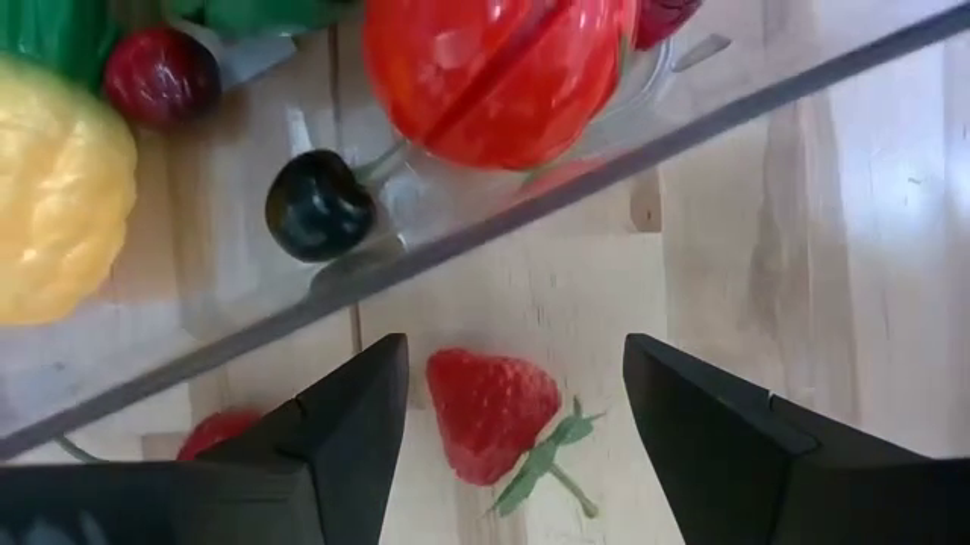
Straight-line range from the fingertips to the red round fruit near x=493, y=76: 59 mm.
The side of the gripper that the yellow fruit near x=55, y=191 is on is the left.
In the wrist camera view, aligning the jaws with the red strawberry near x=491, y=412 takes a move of 8 mm to the left and 16 mm down.
